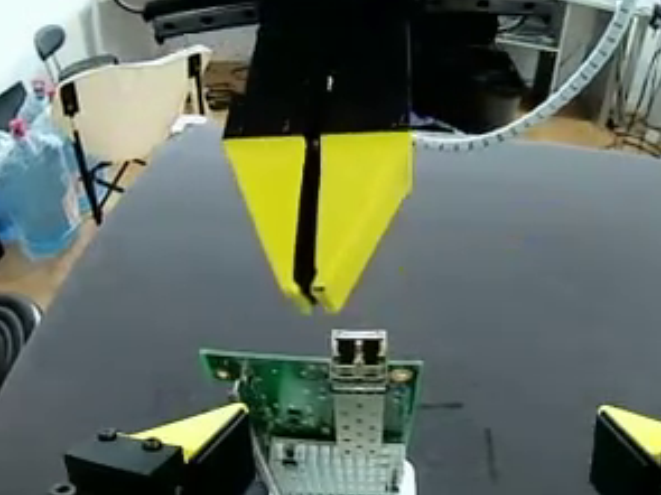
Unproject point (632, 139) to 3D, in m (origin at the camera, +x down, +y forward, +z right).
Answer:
(-0.602, 2.153, 1.636)

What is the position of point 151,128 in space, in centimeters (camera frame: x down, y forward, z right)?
(-34.2, 130.2, -54.3)

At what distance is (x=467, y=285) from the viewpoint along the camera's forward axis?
36.3 cm

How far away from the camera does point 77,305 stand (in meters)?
0.353

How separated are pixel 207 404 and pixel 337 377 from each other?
0.184m

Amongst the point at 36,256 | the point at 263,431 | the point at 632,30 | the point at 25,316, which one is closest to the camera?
the point at 263,431

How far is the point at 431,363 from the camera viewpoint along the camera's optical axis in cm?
30.8

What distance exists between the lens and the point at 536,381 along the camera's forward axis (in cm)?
28.8

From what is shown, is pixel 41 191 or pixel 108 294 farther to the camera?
pixel 41 191

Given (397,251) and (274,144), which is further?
(397,251)

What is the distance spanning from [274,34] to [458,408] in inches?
9.52

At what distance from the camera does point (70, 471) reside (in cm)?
7.4

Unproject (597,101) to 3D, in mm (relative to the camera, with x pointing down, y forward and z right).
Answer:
(-888, 2397, 1564)

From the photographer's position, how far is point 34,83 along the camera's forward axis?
175.8cm

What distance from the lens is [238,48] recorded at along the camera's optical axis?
9.314 feet

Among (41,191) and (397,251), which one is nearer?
(397,251)

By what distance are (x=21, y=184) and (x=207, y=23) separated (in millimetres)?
1655

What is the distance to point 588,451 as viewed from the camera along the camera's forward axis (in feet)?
0.798

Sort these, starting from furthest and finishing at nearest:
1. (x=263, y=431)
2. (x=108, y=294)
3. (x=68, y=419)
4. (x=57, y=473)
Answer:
(x=108, y=294) → (x=68, y=419) → (x=57, y=473) → (x=263, y=431)

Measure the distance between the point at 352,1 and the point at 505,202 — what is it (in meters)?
0.360

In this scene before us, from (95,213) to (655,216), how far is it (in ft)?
4.982

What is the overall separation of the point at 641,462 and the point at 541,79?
9.152ft

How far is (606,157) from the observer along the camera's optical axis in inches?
20.51
